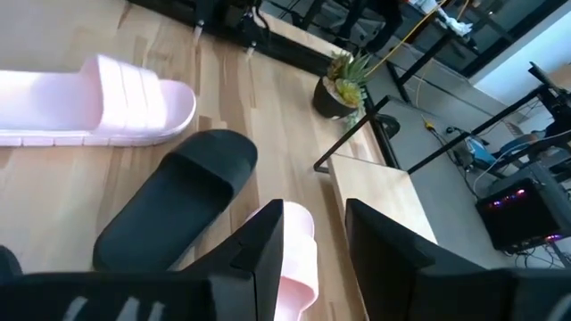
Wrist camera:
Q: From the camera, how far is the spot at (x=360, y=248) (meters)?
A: 0.089 m
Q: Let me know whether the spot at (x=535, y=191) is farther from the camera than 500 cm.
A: no
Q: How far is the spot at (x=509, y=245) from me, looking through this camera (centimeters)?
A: 239.0 cm
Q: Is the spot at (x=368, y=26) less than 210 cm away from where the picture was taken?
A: no
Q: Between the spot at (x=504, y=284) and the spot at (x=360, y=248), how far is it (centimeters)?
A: 5.2 cm
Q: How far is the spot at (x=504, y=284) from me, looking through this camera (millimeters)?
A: 38 mm
